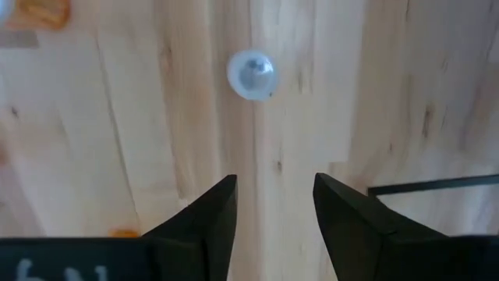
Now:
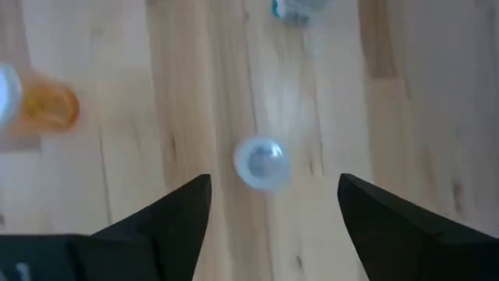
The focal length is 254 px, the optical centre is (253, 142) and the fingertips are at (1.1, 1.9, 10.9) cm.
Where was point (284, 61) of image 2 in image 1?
out of view
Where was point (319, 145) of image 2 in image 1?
[310, 64]
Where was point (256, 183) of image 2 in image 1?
[247, 95]
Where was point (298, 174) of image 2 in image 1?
[287, 90]
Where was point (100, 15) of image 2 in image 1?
out of view
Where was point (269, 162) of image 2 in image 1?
[260, 76]
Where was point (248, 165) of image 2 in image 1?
[240, 77]
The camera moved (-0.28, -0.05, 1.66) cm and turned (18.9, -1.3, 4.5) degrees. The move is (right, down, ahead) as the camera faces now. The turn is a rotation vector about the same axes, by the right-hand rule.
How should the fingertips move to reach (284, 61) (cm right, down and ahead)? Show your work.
Match in image 1: out of view, so can't triangulate
Depth ≈ 21.0 cm
Right of the camera = (x - centre x) * depth / focal length = (284 - 253) * 21.0 / 254 = 2.6 cm
Down from the camera = (y - centre y) * depth / focal length = (61 - 142) * 21.0 / 254 = -6.7 cm
From the fingertips = (right, down, depth) - fingertips = (2.6, -6.7, 21.0) - (1.1, 1.9, 10.9) = (1.5, -8.6, 10.1) cm
Between the fingers? no
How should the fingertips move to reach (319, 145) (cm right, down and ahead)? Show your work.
Match in image 1: (310, 64)
Lens distortion: small
Without the rotation = (310, 64) rotated by (-18.9, 1.3, -4.5) degrees = (311, 146)
Parallax in x = 311 - 319 = -8 px, too small to triangulate
Depth ≈ 21.2 cm
Right of the camera = (x - centre x) * depth / focal length = (319 - 253) * 21.2 / 254 = 5.5 cm
Down from the camera = (y - centre y) * depth / focal length = (145 - 142) * 21.2 / 254 = 0.3 cm
From the fingertips = (right, down, depth) - fingertips = (5.5, 0.3, 21.2) - (1.1, 1.9, 10.9) = (4.4, -1.6, 10.3) cm
Between the fingers? no
